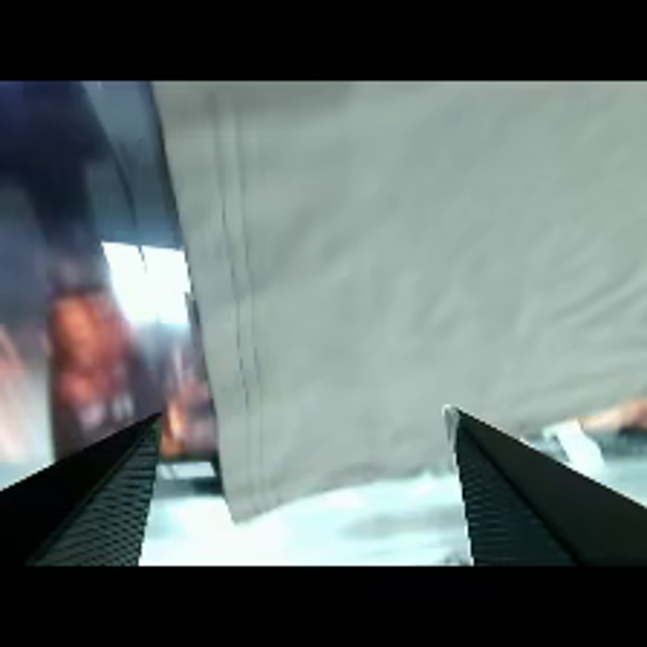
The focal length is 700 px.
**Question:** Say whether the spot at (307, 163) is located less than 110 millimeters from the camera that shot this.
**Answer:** no

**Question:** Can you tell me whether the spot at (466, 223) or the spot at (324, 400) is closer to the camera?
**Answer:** the spot at (466, 223)

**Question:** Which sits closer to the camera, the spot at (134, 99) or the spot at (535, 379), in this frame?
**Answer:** the spot at (134, 99)

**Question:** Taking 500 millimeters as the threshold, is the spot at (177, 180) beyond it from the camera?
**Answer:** no

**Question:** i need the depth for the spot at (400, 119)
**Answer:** 219 millimeters

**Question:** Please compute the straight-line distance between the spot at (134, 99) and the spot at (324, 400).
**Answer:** 185 millimeters

